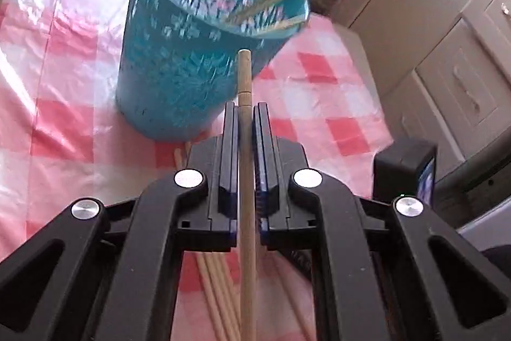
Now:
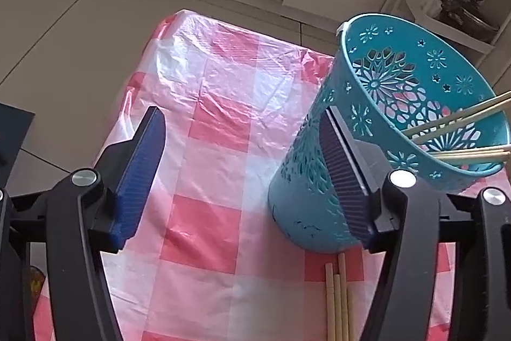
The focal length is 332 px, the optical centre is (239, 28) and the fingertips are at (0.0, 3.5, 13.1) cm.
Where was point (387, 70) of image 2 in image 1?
out of view
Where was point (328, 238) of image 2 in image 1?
[164, 121]
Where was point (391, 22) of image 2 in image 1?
out of view
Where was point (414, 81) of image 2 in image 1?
out of view
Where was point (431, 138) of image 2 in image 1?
[246, 24]
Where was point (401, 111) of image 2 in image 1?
[222, 9]
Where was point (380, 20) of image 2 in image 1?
out of view
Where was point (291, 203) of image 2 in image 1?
[128, 93]
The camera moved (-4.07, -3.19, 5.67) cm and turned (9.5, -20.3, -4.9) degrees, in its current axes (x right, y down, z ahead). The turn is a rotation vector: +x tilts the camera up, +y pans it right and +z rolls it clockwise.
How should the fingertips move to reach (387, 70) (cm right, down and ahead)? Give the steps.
Match in image 1: out of view, so can't triangulate
Estimated depth ≈ 23.5 cm
Right of the camera ≈ 11.3 cm
Down from the camera ≈ 3.2 cm
From the fingertips = (right, down, depth) − fingertips = (11.3, 3.2, 23.5) − (0.0, 3.5, 13.1) = (11.3, -0.3, 10.4) cm
Between the fingers? no
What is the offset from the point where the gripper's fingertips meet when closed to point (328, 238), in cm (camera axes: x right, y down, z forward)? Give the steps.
Match in image 1: (164, 121)
Lens distortion: too large to triangulate
Estimated depth ≈ 19.6 cm
Right of the camera ≈ 6.3 cm
Down from the camera ≈ 15.0 cm
From the fingertips = (right, down, depth) − fingertips = (6.3, 15.0, 19.6) − (0.0, 3.5, 13.1) = (6.3, 11.5, 6.5) cm
Between the fingers? no
